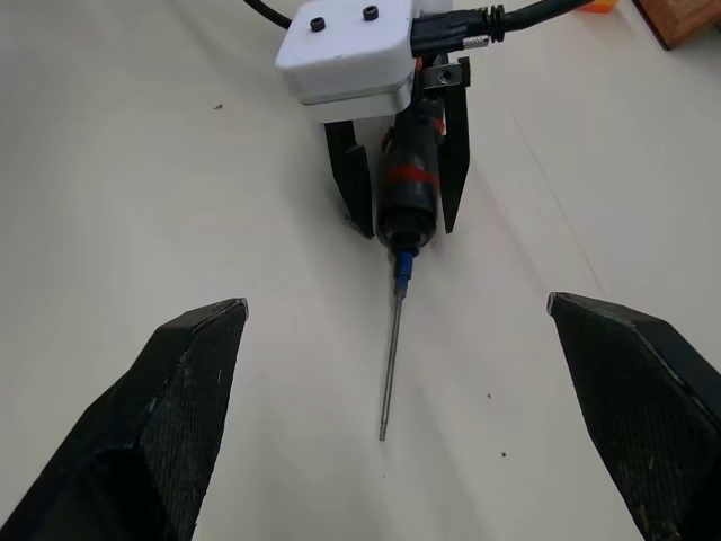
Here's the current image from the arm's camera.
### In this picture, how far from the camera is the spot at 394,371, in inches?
About 9.3 inches.

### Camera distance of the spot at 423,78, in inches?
About 8.5 inches.

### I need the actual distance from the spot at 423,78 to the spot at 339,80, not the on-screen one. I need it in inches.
About 2.8 inches.

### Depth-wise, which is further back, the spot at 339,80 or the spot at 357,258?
The spot at 357,258.

